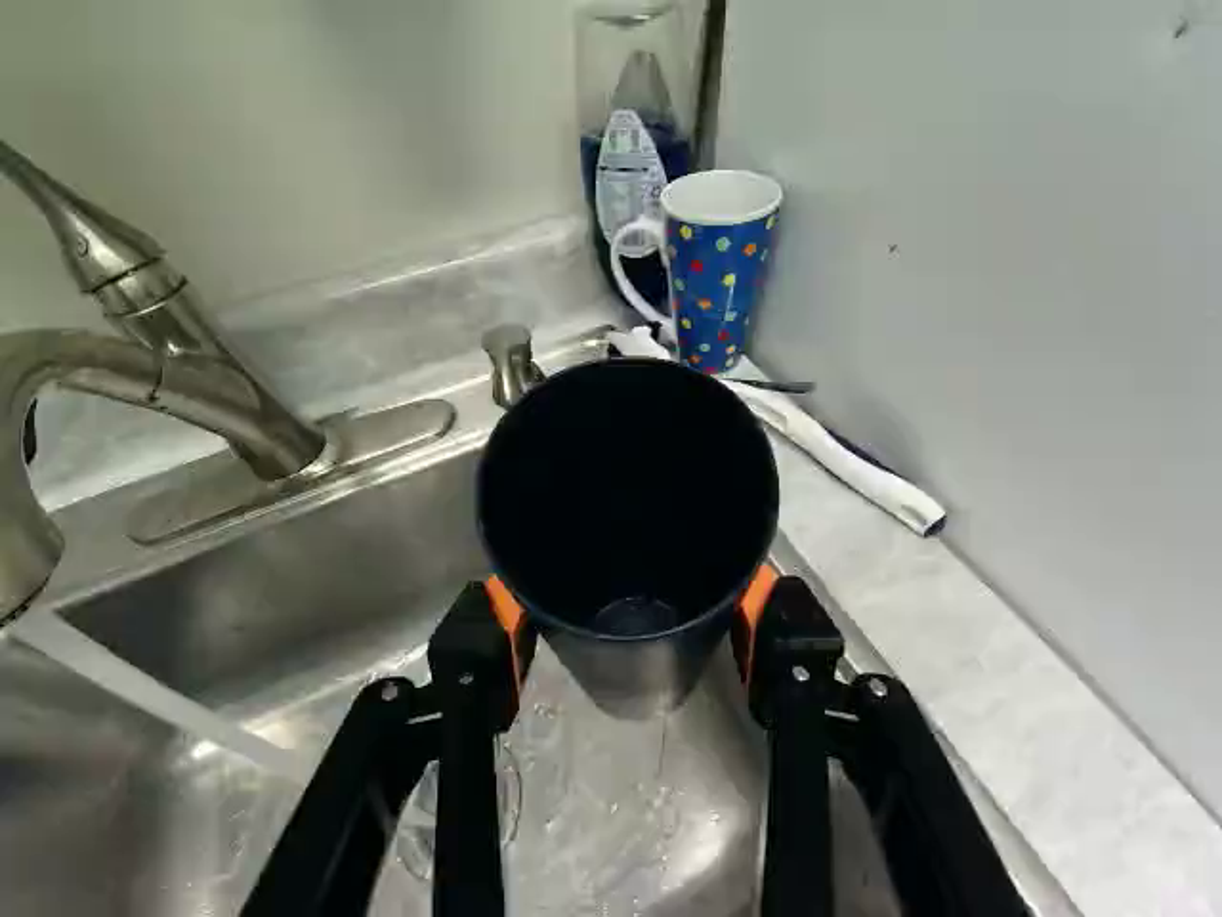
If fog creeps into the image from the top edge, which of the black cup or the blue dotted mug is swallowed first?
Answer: the blue dotted mug
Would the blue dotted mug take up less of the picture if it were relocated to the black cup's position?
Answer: no
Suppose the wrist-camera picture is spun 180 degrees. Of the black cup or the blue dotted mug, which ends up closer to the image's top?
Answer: the black cup
